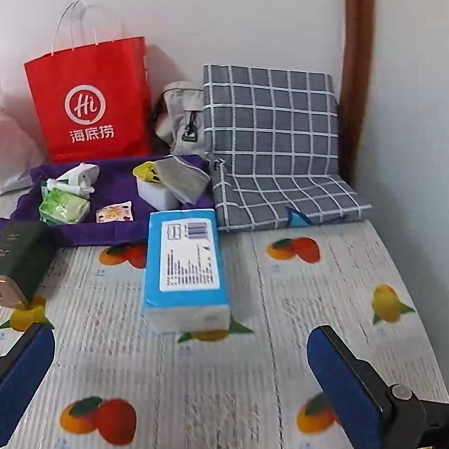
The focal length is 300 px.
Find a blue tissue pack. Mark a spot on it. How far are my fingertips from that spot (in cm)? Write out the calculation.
Where the fingertips would meet: at (183, 322), depth: about 12.9 cm
Blue tissue pack: at (186, 267), depth: about 33.4 cm
Ahead = object depth - fingertip depth = 33.4 - 12.9 = 20.5 cm
Right of the fingertips: about 0.4 cm
Down from the fingertips: about -0.7 cm
Distance = sqrt(ahead^2 + right^2 + down^2) = sqrt(20.5^2 + 0.4^2 + (-0.7)^2) = 20.5 cm
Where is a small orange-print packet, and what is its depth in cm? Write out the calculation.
Location: (115, 213)
Opposite edges: (95, 214), (131, 210)
Apparent size = sqrt((131 - 95)^2 + (214 - 210)^2) = 36 px
True size: about 6.4 cm
Distance from the camera = focal length * true size / apparent size = 300 * 6.4 / 36 = 53.3 cm
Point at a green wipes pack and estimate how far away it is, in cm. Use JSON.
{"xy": [63, 208], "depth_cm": 46.3}
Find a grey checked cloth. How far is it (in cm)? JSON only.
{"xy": [277, 144], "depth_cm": 51.5}
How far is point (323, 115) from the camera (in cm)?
49.9
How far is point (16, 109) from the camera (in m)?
0.620
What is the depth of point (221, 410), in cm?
26.6
